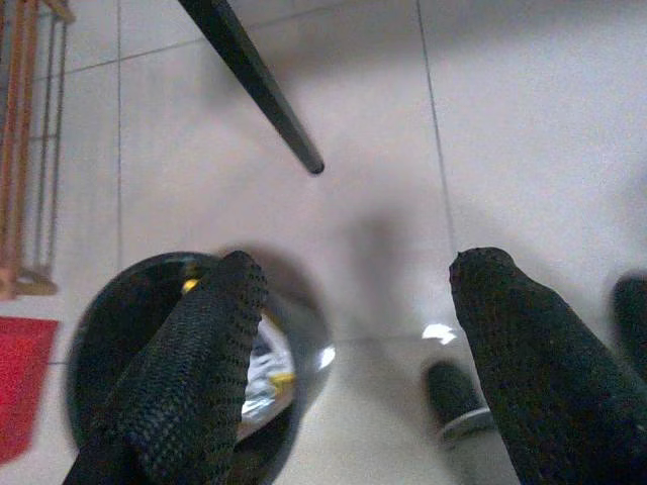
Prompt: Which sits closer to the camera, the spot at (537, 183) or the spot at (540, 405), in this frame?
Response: spot at (540, 405)

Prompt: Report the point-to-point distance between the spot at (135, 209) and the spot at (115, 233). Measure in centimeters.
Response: 5.6

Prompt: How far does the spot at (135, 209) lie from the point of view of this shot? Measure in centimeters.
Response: 70.7

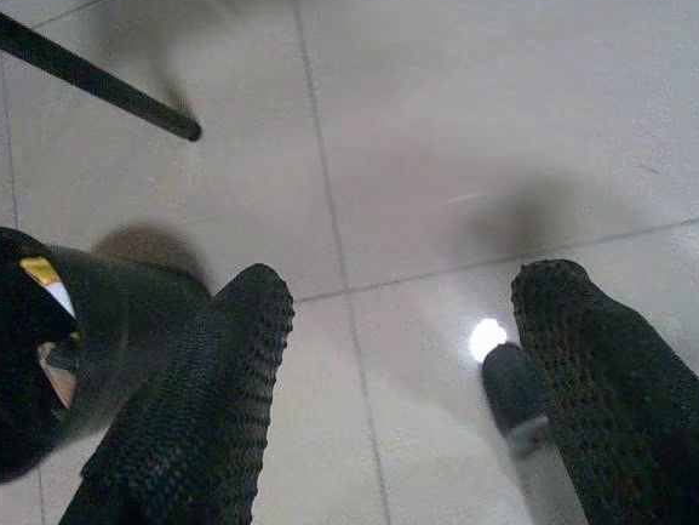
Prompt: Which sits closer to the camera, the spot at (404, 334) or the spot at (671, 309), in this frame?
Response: spot at (671, 309)

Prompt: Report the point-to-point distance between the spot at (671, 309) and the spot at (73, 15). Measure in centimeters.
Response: 102.7

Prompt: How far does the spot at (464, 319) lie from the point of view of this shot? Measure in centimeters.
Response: 59.8

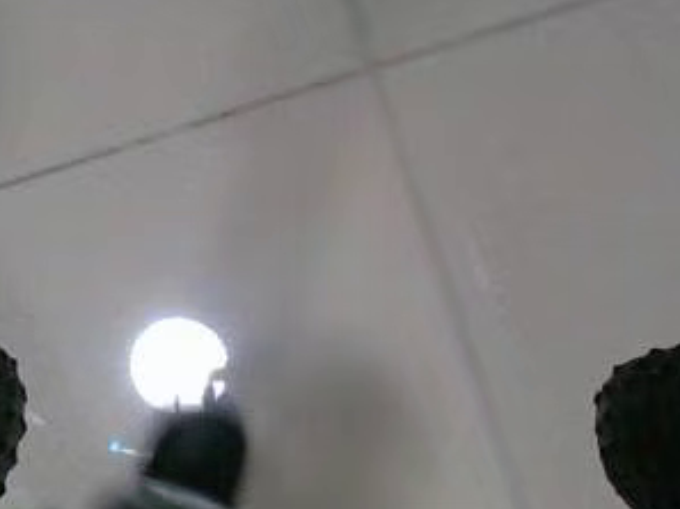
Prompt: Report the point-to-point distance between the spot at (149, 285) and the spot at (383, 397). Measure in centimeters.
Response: 17.2

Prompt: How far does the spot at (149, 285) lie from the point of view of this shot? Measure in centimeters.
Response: 60.5

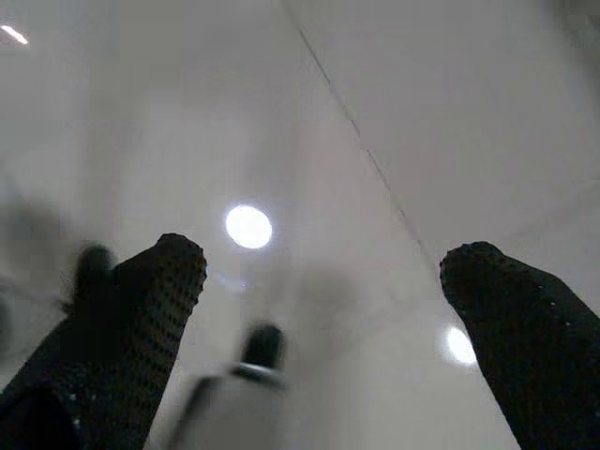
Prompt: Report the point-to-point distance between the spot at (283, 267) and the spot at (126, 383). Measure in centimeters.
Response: 54.0

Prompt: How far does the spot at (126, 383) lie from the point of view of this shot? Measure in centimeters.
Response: 6.6

